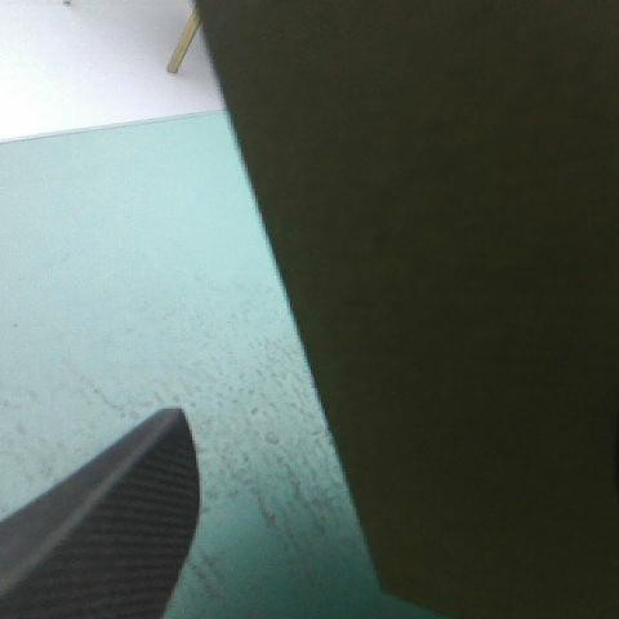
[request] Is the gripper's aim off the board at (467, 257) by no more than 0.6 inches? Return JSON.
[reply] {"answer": false}
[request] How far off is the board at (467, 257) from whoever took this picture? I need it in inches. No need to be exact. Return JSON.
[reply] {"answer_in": 5}
